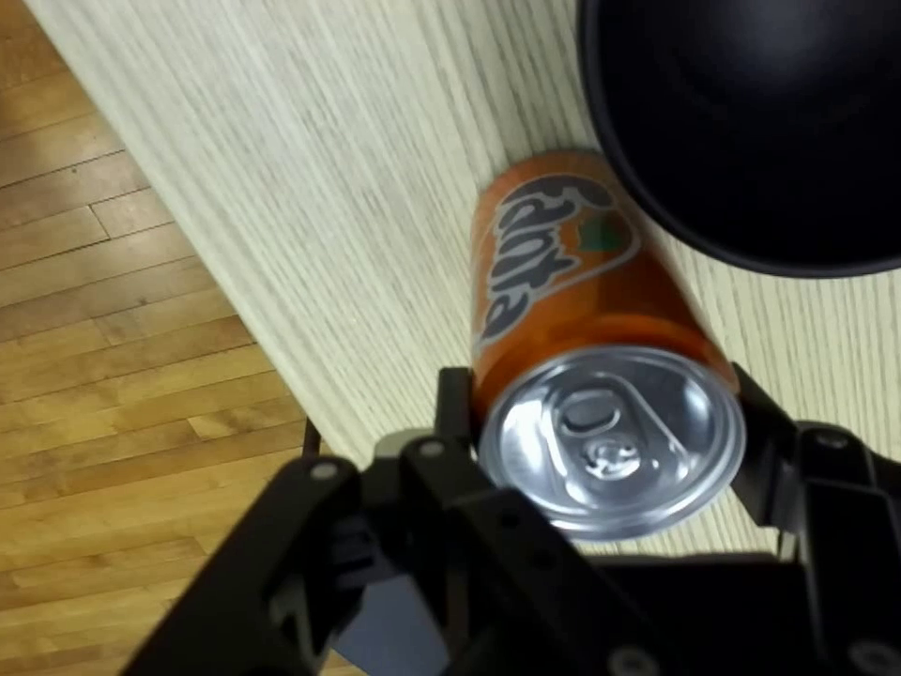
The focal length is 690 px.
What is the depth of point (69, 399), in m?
1.226
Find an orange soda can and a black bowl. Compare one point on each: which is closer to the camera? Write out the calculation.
Orange soda can: at (604, 376), depth: about 13.1 cm
Black bowl: at (826, 130), depth: about 18.4 cm
Depths: 13.1 < 18.4
Answer: orange soda can
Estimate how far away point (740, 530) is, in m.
0.305
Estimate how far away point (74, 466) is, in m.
1.318
